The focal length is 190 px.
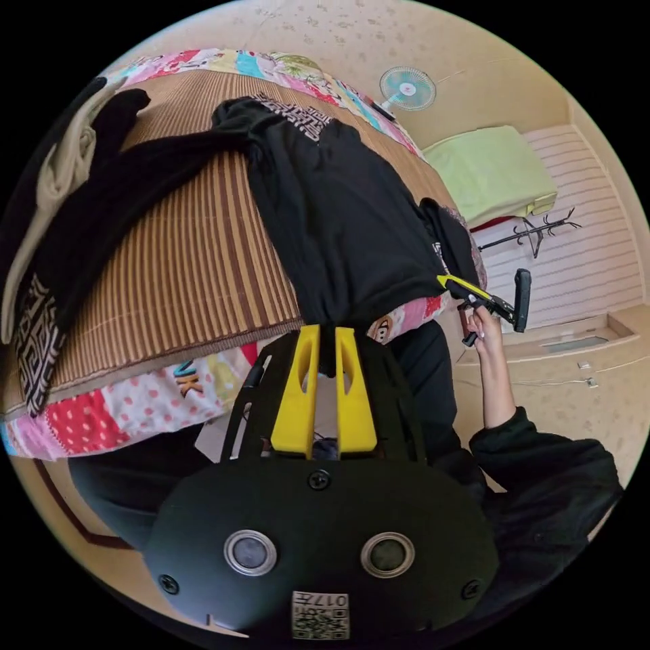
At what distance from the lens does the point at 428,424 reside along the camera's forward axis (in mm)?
443

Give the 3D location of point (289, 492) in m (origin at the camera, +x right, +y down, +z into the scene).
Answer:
(-0.011, 0.046, 0.043)

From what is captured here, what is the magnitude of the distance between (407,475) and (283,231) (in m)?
0.28

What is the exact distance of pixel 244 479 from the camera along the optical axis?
45 millimetres

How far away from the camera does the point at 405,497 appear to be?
0.04 meters

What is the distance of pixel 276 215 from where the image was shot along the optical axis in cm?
24.0

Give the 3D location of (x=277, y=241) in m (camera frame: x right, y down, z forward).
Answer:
(-0.071, -0.124, 0.241)

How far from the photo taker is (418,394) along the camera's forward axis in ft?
1.54

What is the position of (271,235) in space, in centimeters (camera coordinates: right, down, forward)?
(-8.0, -13.4, 24.1)

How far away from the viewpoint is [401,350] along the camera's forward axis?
0.53 meters

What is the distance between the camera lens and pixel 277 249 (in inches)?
9.56

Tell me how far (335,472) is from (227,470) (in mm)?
34

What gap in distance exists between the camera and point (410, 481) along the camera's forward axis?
4.5 centimetres

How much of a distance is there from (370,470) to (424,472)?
18mm

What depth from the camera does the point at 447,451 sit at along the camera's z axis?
0.38m
